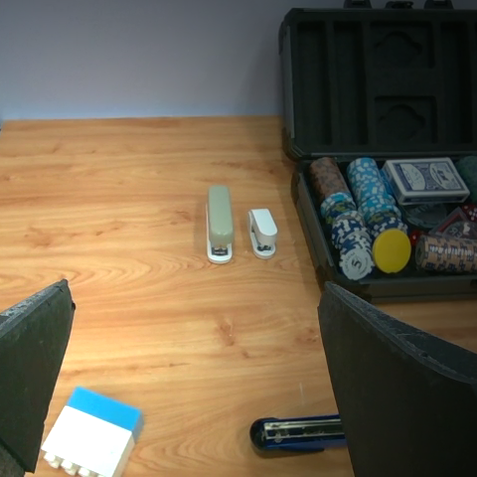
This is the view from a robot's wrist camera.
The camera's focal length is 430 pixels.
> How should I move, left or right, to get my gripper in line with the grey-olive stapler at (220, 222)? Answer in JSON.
{"value": "right"}
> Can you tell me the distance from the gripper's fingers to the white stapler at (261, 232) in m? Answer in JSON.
{"value_m": 0.361}
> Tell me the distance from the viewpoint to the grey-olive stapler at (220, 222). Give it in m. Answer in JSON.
{"value_m": 0.500}
